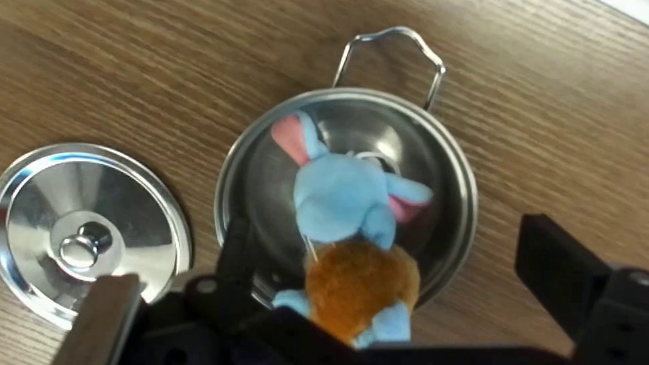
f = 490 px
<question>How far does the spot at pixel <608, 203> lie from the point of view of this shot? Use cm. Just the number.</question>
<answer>21.9</answer>
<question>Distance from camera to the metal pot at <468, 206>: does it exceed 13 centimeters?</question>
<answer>yep</answer>
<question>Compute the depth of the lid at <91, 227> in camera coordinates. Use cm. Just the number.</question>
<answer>22.8</answer>
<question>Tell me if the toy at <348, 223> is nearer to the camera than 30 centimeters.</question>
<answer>yep</answer>
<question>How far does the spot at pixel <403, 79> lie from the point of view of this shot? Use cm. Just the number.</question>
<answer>20.8</answer>
